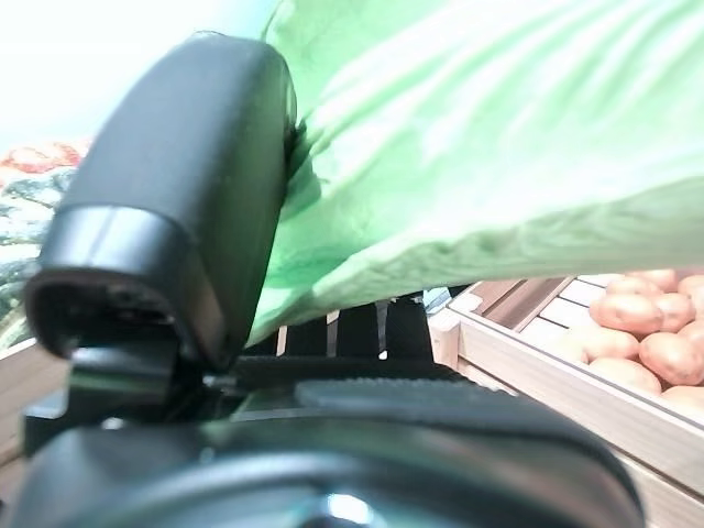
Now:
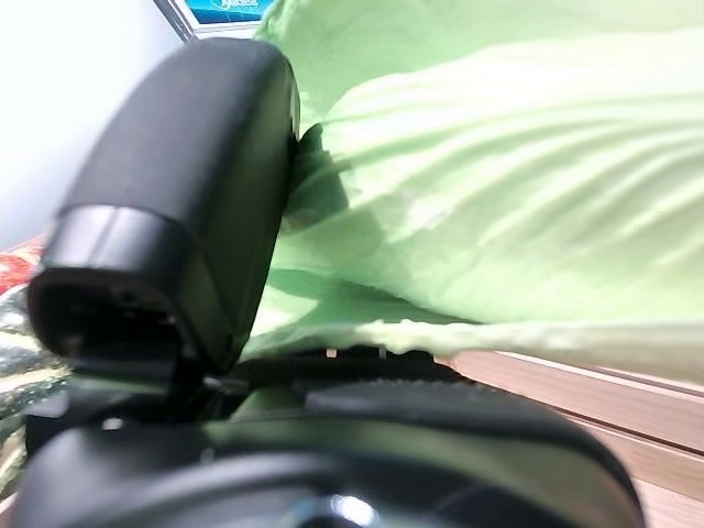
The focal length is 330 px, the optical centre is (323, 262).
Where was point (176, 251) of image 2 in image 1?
on the gripper
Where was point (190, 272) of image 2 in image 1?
on the gripper
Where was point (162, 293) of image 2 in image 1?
on the gripper
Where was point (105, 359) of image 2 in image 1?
on the gripper
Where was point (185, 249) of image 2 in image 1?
on the gripper
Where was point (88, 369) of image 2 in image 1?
on the gripper
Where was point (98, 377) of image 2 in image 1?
on the gripper
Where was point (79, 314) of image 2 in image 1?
on the gripper
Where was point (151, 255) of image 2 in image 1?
on the gripper
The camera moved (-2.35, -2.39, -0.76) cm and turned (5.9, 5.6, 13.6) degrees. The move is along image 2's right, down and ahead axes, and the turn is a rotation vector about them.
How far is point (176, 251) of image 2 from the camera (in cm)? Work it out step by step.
Same point in image 1: it moves with the camera, so can't triangulate
Estimated depth ≈ 4.6 cm
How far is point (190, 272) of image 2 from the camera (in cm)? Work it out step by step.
Same point in image 1: it moves with the camera, so can't triangulate
Estimated depth ≈ 4.7 cm
